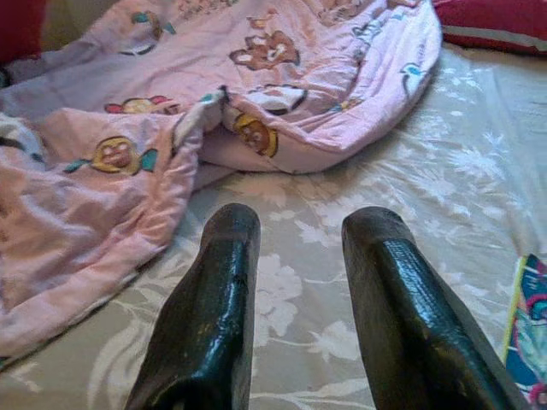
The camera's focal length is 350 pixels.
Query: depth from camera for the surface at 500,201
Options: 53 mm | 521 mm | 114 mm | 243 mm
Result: 521 mm
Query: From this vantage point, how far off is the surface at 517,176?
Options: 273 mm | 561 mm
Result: 561 mm
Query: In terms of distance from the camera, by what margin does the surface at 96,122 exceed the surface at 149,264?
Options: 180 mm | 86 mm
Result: 86 mm
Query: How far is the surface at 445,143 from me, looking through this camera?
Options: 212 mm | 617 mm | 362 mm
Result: 617 mm
